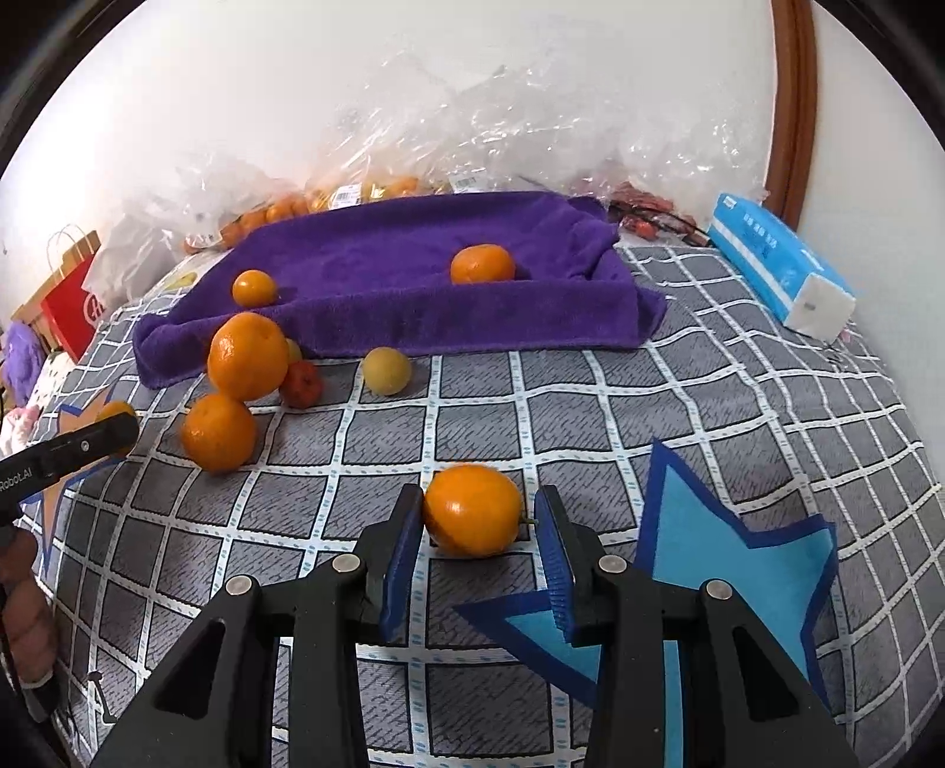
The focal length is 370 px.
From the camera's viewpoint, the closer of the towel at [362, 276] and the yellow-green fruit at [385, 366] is the yellow-green fruit.
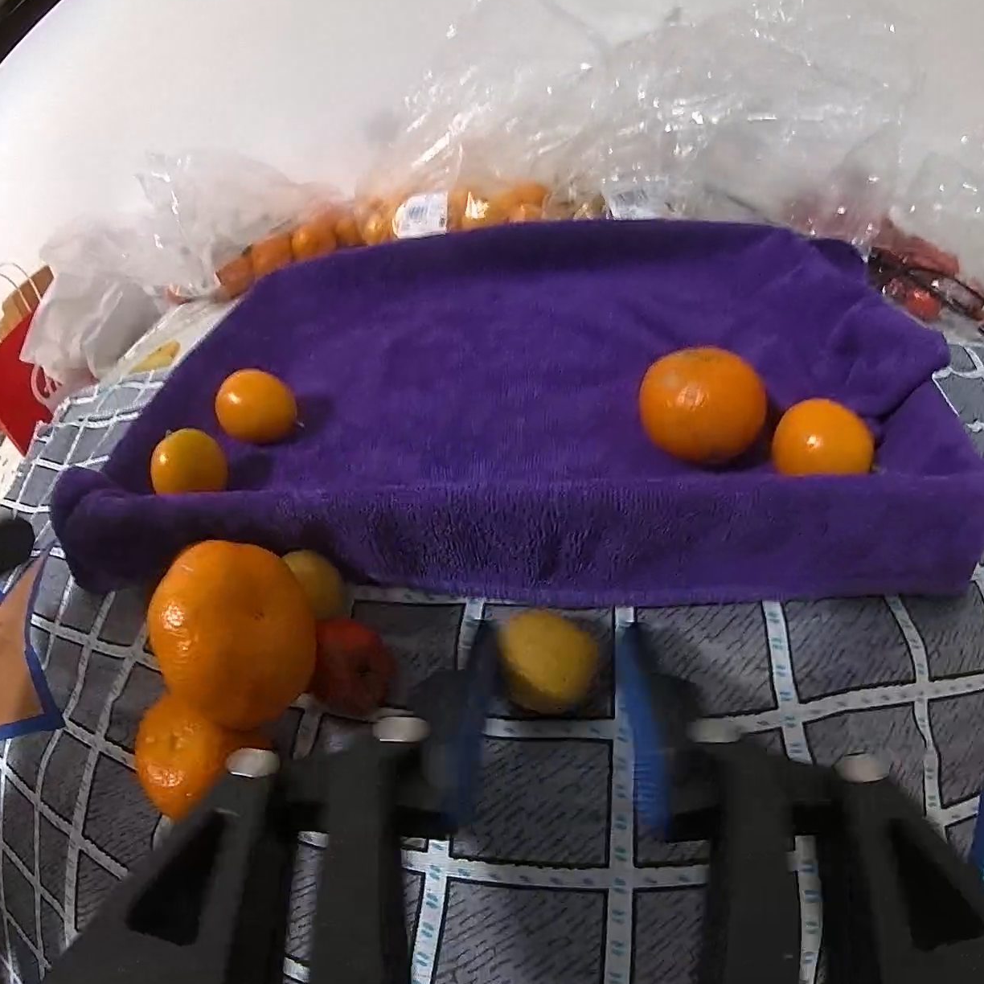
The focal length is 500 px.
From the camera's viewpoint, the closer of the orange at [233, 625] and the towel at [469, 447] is the orange.
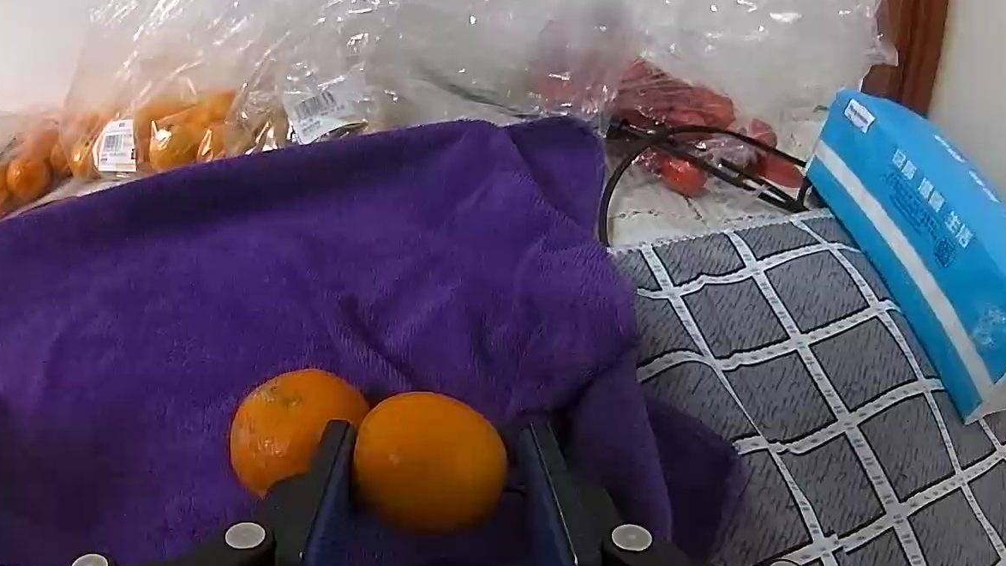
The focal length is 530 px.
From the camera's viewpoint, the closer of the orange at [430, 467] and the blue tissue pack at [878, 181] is the orange.
